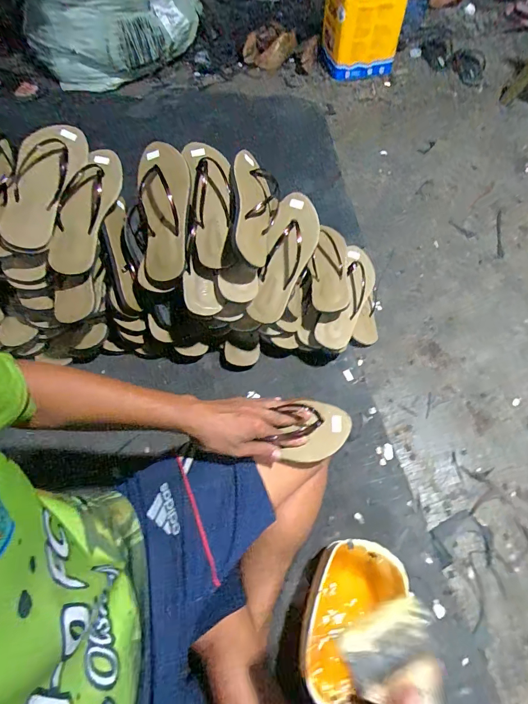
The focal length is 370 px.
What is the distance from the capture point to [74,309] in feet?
2.19

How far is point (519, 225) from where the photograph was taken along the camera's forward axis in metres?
1.04

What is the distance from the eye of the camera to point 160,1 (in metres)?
1.12

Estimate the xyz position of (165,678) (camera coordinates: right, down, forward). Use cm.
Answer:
(-10.9, 36.4, 41.0)

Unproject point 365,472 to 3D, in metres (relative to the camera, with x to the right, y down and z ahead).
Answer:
(0.188, 0.222, 0.680)

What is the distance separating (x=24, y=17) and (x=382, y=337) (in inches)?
49.49

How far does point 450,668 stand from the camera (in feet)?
1.78

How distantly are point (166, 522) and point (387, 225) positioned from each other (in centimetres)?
94.0

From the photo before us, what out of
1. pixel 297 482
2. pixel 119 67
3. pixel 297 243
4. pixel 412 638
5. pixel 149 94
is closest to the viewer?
pixel 412 638

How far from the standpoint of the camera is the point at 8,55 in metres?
1.02

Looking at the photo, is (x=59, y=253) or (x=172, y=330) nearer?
(x=59, y=253)

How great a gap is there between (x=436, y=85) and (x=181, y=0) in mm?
947

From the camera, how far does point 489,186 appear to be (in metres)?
1.13

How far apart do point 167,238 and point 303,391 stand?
401 mm

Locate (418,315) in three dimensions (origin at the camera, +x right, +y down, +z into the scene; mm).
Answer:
(368, -86, 878)

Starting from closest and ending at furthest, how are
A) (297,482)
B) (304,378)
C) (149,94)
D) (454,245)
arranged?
(297,482) < (304,378) < (454,245) < (149,94)

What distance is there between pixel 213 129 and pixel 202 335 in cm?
123.4

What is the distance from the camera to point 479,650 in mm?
562

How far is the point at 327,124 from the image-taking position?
3.550 feet

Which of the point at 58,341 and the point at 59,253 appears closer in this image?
the point at 59,253

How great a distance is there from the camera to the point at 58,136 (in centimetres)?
60.4

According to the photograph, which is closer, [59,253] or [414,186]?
[59,253]

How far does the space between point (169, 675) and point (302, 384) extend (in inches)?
19.99
